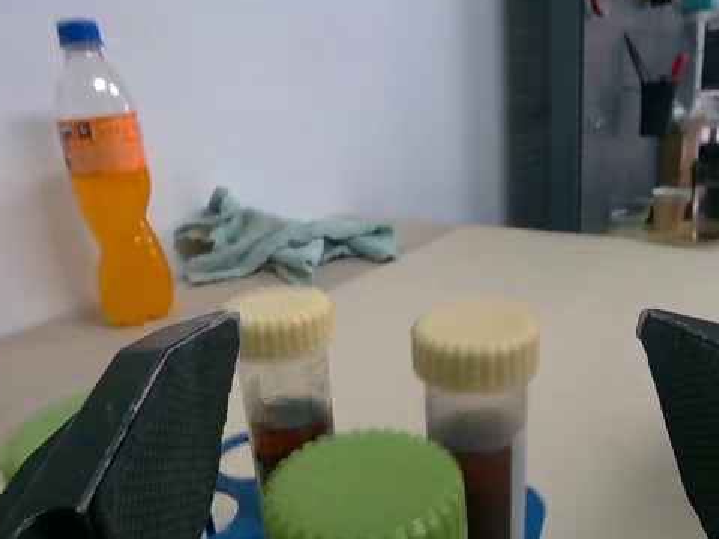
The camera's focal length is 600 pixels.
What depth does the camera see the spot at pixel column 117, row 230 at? 50.4 centimeters.
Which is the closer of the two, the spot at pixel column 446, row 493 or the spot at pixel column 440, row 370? The spot at pixel column 446, row 493.
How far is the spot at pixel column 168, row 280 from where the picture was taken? 54.2 centimeters.
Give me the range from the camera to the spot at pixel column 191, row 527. 8.0 centimeters.
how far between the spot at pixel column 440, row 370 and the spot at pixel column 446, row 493 5.7 centimeters.
